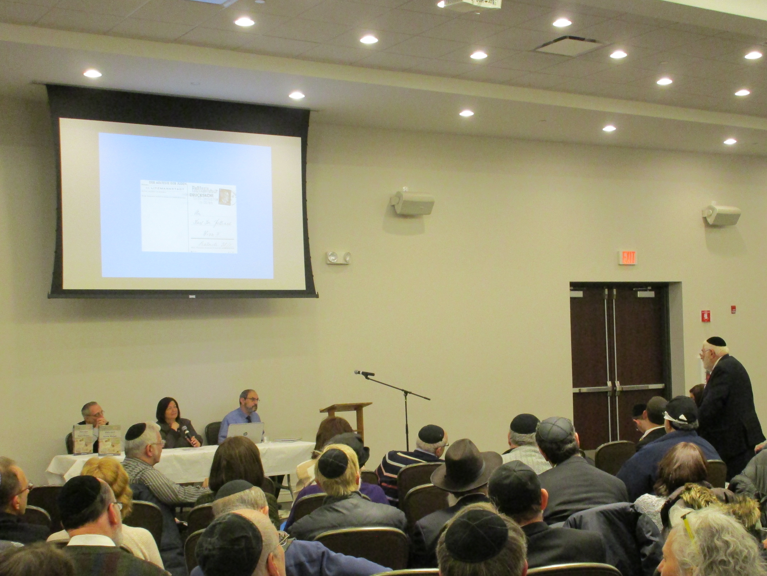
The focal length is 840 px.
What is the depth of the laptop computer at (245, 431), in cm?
687.1
